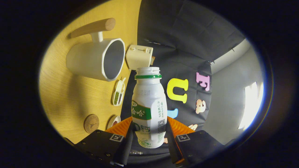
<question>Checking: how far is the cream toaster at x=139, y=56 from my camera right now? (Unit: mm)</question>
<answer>~429mm</answer>
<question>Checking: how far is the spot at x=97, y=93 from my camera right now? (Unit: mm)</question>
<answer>~248mm</answer>
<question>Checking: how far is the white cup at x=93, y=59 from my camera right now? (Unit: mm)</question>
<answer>~78mm</answer>
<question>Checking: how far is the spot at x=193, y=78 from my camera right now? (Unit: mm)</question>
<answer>~999mm</answer>
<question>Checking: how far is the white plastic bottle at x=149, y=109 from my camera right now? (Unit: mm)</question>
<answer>~94mm</answer>
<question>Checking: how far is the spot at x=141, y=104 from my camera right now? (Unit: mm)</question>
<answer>~95mm</answer>
